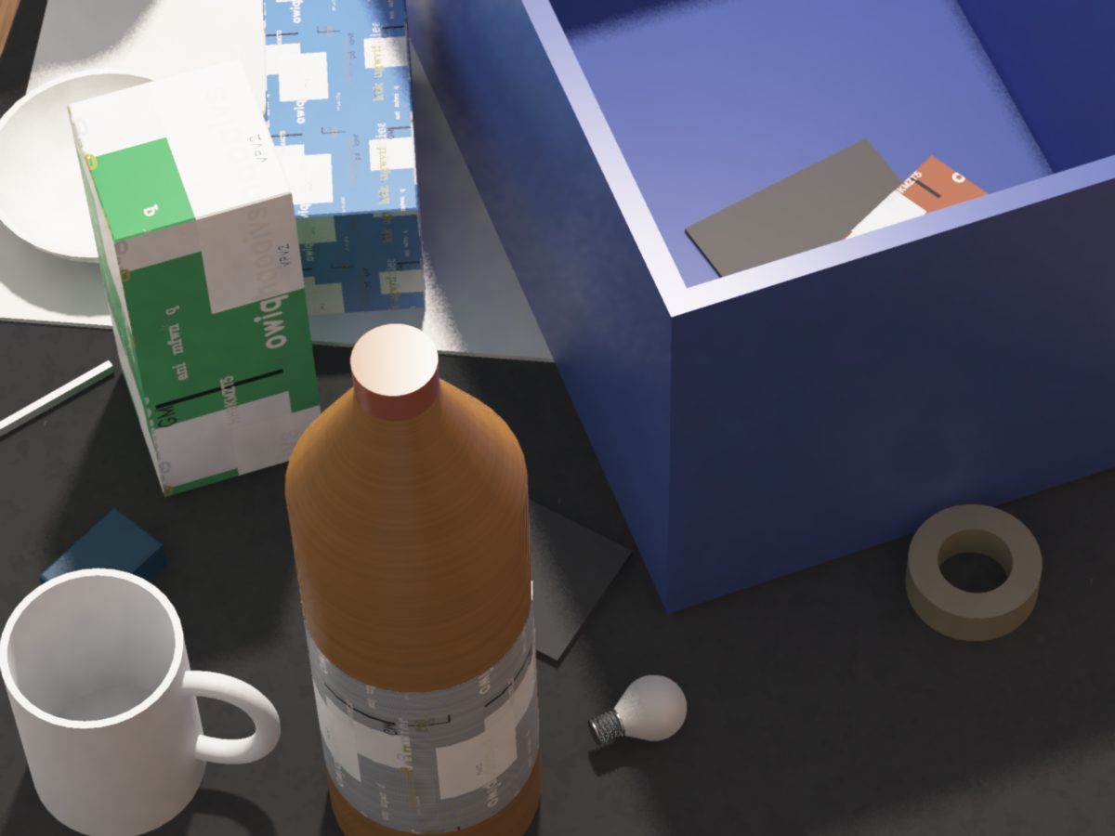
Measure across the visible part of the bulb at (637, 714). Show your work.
Real span ≈ 2.3 cm
Endpoints: (622, 696), (658, 739)
Span in the image = sqrt((658 - 622)^2 + (739 - 696)^2) = 56 px
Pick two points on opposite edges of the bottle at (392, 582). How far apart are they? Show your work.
Real span ≈ 8.6 cm
Endpoints: (299, 587), (530, 576)
Span in the image = sqrt((530 - 299)^2 + (587 - 576)^2) = 231 px
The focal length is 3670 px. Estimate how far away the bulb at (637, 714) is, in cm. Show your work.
Depth = focal length * real span / span in the image = 3670 * 2.3 / 56 = 150.7 cm
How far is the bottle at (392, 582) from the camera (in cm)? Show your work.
Depth = focal length * real span / span in the image = 3670 * 8.6 / 231 = 136.6 cm
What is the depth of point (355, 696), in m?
1.39
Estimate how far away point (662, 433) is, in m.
1.46
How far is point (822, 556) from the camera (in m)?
1.57
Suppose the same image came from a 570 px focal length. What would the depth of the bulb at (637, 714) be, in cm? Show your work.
Depth = focal length * real span / span in the image = 570 * 2.3 / 56 = 23.4 cm
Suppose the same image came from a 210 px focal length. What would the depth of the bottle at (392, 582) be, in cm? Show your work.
Depth = focal length * real span / span in the image = 210 * 8.6 / 231 = 7.8 cm
